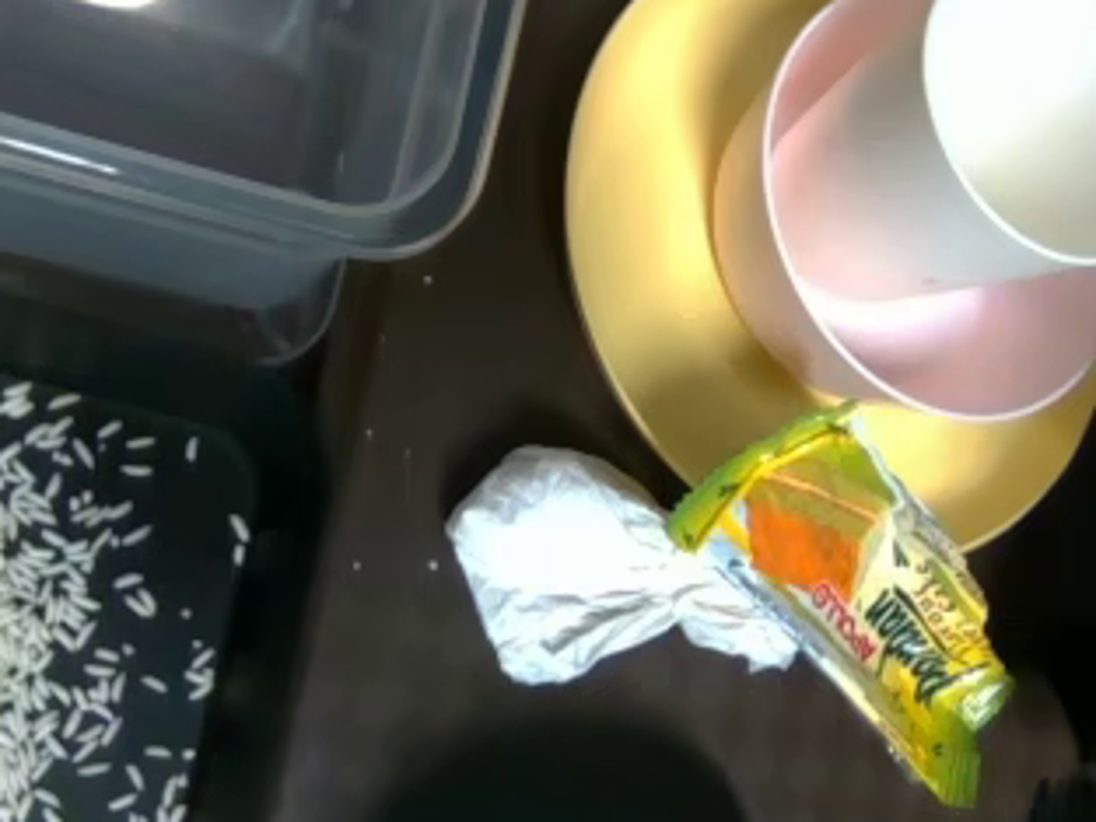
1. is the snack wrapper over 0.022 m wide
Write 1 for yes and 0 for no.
1
